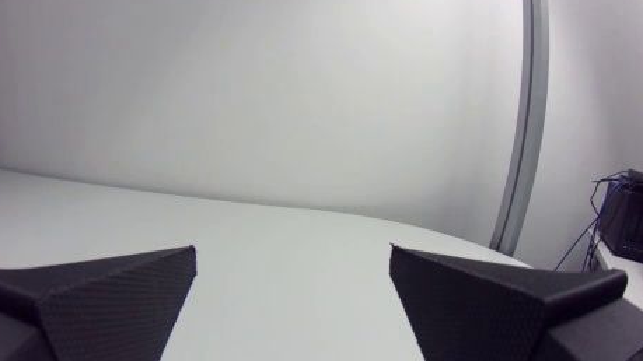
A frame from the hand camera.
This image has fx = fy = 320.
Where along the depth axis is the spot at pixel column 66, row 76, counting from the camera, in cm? 64
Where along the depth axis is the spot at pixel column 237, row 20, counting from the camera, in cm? 68
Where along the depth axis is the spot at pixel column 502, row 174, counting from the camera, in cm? 87
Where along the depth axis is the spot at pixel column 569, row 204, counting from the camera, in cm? 94
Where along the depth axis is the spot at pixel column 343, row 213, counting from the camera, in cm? 84
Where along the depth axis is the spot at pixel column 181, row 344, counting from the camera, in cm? 28
